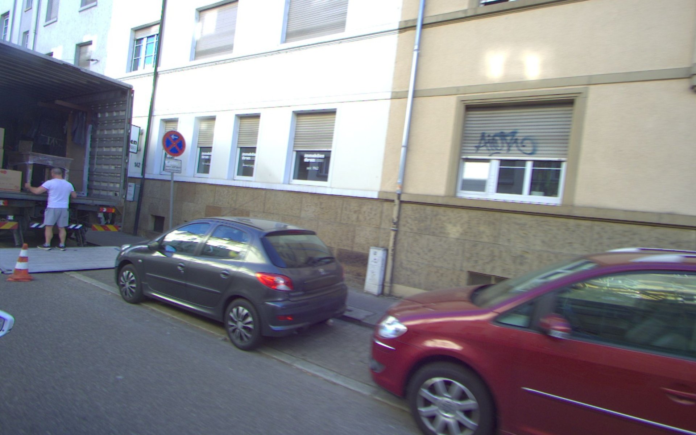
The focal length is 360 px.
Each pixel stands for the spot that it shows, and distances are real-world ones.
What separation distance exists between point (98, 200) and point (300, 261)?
7773 mm

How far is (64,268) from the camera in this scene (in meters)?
6.90

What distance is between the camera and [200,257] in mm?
4573

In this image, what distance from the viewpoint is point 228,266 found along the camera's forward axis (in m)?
4.28

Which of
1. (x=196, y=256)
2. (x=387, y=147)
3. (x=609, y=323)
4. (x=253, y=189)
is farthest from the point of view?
(x=253, y=189)

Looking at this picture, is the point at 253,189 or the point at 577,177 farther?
the point at 253,189

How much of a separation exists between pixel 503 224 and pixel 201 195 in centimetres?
827

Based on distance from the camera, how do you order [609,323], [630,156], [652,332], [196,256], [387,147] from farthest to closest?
1. [387,147]
2. [630,156]
3. [196,256]
4. [609,323]
5. [652,332]

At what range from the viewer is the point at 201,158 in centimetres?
1110

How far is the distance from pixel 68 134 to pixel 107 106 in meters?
1.51

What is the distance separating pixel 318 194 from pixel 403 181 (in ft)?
6.86

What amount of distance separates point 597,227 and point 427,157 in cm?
308

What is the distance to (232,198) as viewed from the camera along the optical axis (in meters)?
9.81

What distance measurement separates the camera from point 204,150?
11.3 meters

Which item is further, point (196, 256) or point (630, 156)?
point (630, 156)

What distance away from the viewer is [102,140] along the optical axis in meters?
9.48

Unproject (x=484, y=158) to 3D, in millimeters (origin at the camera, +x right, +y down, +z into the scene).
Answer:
(2537, -1247, 6749)

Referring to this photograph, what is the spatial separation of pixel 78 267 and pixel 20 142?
6.34m

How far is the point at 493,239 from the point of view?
6.36m

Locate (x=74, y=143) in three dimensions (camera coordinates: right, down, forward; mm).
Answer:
(-7045, -2059, 9169)

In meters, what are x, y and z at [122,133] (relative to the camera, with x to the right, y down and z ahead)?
(-5.70, -2.25, 8.97)

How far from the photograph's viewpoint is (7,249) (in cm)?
839

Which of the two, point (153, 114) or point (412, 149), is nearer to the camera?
point (412, 149)
